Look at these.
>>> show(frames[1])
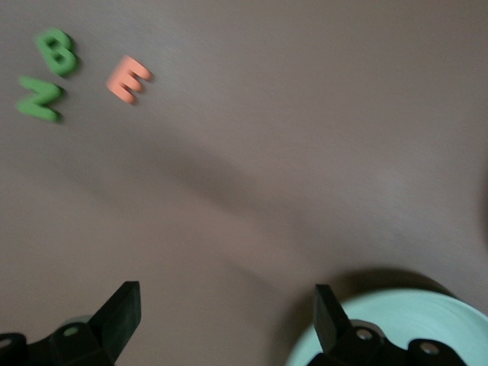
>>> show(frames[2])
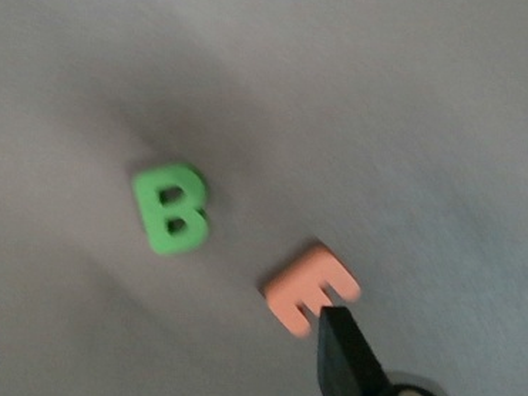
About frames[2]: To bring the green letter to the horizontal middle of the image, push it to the right.
